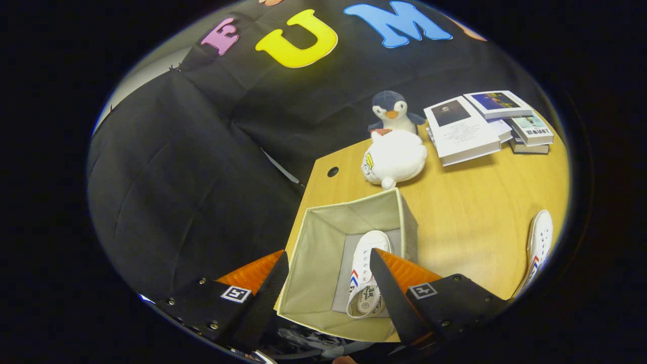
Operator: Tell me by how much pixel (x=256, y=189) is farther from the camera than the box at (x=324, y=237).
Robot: 52.7 cm
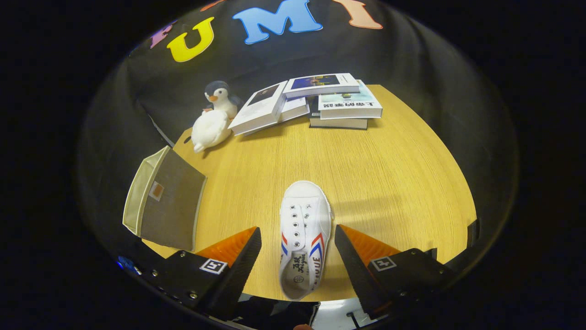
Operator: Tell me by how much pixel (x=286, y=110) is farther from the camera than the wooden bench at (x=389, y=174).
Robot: 12.6 cm
